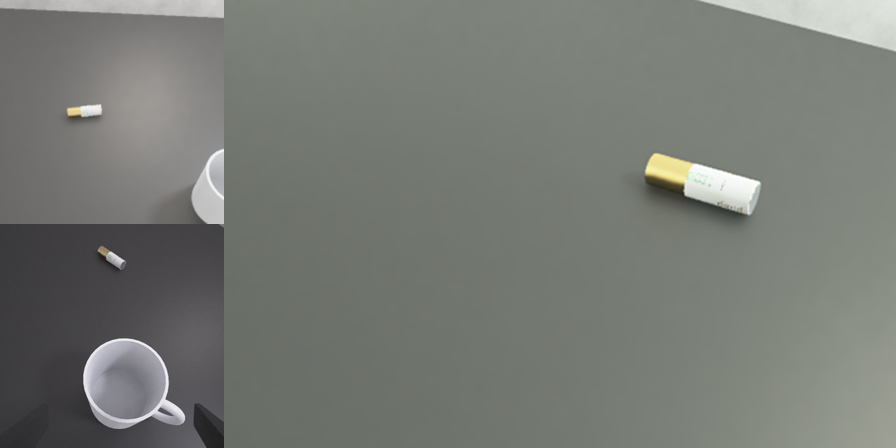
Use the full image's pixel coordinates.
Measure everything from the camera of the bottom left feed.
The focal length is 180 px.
Along where the gripper points, the separation between its tips and the battery is 12.3 inches.
The gripper's remaining advance to be level with the mug is 6.2 inches.
Relative to the gripper, the battery is on the left.
Centering the tool tip on the mug calls for a sideways translation of 0.4 inches to the right.
The TCP, moving up or down in the tool frame to center on the battery, needs to go 7.5 inches up.
